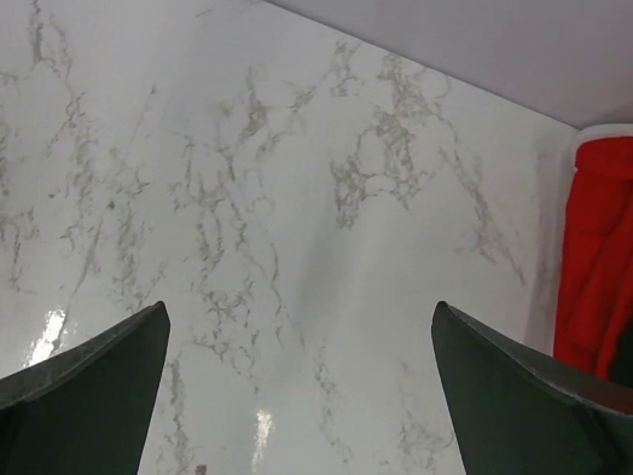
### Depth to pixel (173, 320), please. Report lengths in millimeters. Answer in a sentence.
It's 301 millimeters away.

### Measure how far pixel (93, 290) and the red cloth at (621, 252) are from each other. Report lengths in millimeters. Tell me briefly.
~333 millimeters

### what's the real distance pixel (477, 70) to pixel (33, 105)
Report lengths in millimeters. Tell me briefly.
About 306 millimeters.

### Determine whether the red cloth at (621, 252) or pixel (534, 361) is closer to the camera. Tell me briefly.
Pixel (534, 361), I think.

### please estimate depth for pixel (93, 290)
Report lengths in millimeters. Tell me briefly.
294 millimeters or so.

